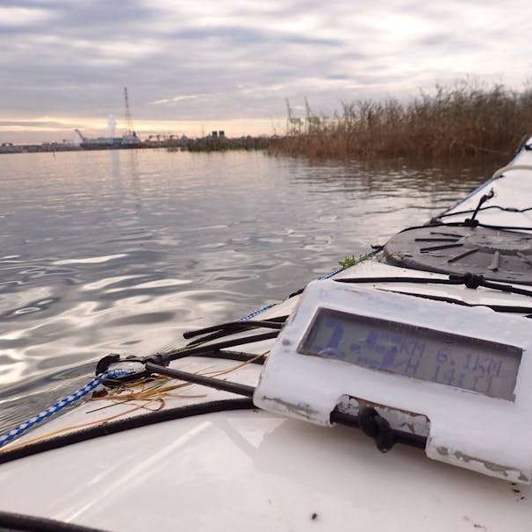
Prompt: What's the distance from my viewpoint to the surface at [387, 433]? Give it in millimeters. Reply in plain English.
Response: The surface at [387, 433] has a depth from the camera of 206 mm.

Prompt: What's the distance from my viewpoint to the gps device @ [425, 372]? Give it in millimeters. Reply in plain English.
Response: The estimated depth of the gps device @ [425, 372] from the camera is 218 mm.

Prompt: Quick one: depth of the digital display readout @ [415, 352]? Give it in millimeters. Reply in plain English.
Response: In camera coordinates, the digital display readout @ [415, 352] has a depth of 225 mm.

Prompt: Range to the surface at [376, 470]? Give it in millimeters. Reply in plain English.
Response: The surface at [376, 470] sits 209 mm from the camera.

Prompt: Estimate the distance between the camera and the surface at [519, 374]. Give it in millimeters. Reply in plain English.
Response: The estimated depth of the surface at [519, 374] from the camera is 209 mm.

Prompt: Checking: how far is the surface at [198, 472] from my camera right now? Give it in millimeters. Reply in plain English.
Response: The range from the camera to the surface at [198, 472] is 210 mm.

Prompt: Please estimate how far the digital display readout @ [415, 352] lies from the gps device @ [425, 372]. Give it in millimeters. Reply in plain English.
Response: The segment joining the digital display readout @ [415, 352] and the gps device @ [425, 372] has a length of 10 mm.

